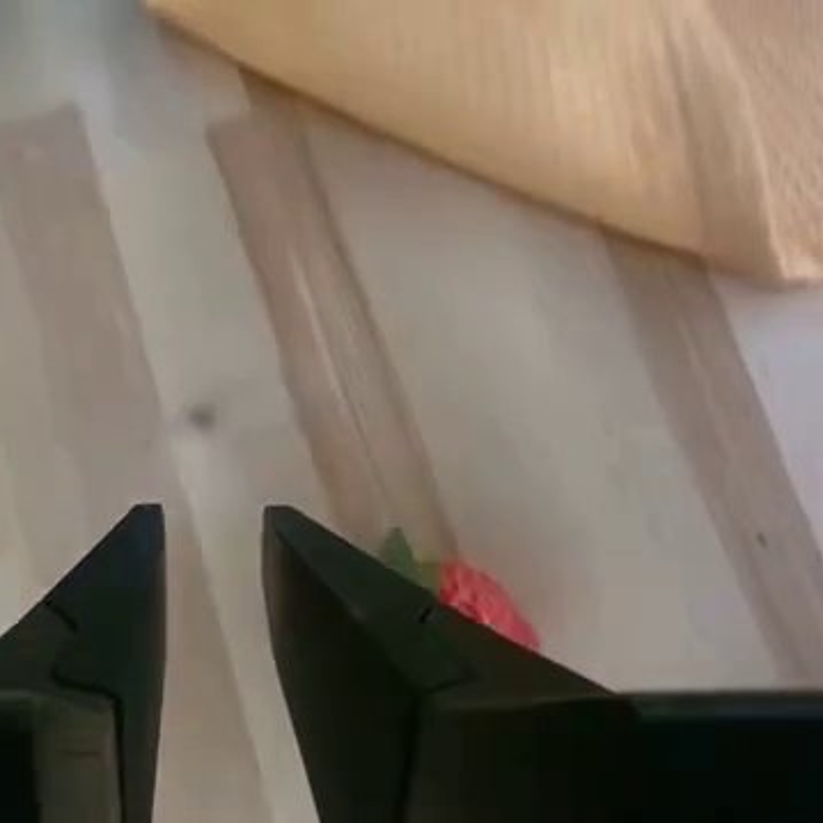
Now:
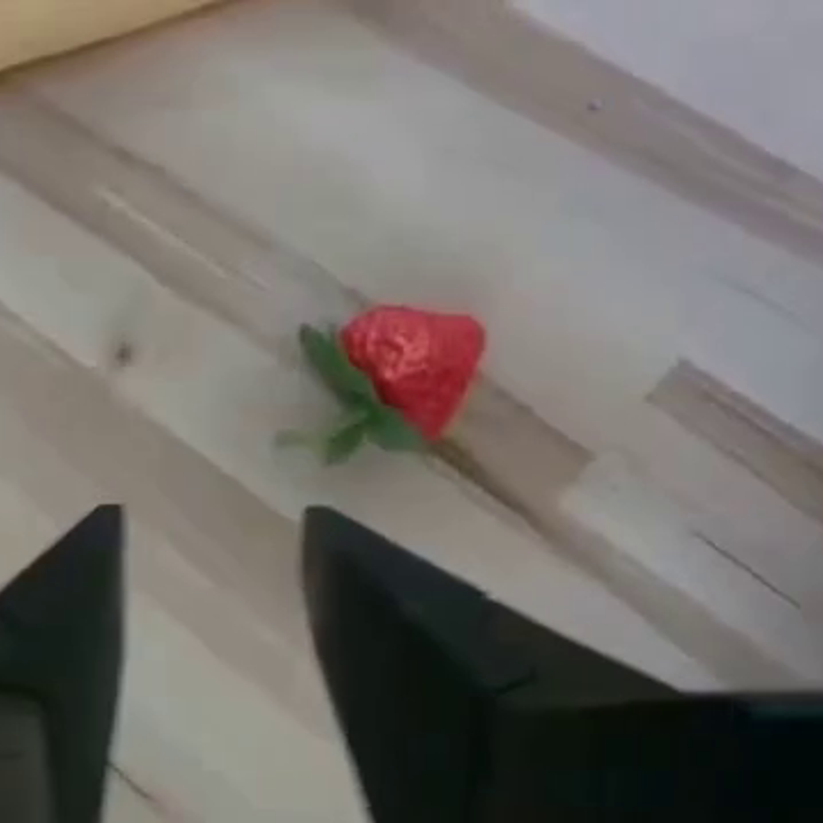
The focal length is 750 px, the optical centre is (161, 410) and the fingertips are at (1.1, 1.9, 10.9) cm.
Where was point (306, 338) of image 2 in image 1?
[393, 542]
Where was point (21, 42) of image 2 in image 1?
[337, 74]
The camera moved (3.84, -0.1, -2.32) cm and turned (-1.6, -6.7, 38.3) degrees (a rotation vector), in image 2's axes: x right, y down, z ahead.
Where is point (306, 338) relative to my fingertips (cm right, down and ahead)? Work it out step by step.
Match in image 1: (393, 542)
Lens distortion: small
Corrected for the turn = (393, 542) rotated by (1.6, 6.7, -38.3) degrees = (514, 319)
Disparity in x = 514 - 306 = 208 px
Pixels from centre = 514 - 161 = 353 px
Depth = (focal length * move right - pixels from centre * move ahead) / disparity = (750 * 3.84 - 353 * (-2.32)) / 208 = (2880 - (-818.96)) / 208 = 3698.96 / 208 = 17.8 cm
Right of the camera = (x - centre x) * depth / focal length = (306 - 161) * 17.8 / 750 = 3.4 cm
Down from the camera = (y - centre y) * depth / focal length = (338 - 410) * 17.8 / 750 = -1.7 cm
Offset = (right, down, depth) - fingertips = (3.4, -1.7, 17.8) - (1.1, 1.9, 10.9) = (2.3, -3.6, 6.9) cm
Between the fingers? no
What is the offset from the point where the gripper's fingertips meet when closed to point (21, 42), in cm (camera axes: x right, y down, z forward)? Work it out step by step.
Match in image 1: (337, 74)
Lens distortion: small
Corrected for the turn = (337, 74) rotated by (1.6, 6.7, -38.3) degrees = (164, -22)
Disparity in x = 164 - 21 = 143 px
Pixels from centre = 164 - 161 = 3 px
Depth = (focal length * move right - pixels from centre * move ahead) / disparity = (750 * 3.84 - 3 * (-2.32)) / 143 = (2880 - (-6.96)) / 143 = 2886.96 / 143 = 20.2 cm
Right of the camera = (x - centre x) * depth / focal length = (21 - 161) * 20.2 / 750 = -3.8 cm
Down from the camera = (y - centre y) * depth / focal length = (42 - 410) * 20.2 / 750 = -9.9 cm
Offset = (right, down, depth) - fingertips = (-3.8, -9.9, 20.2) - (1.1, 1.9, 10.9) = (-4.9, -11.8, 9.3) cm
Between the fingers? no
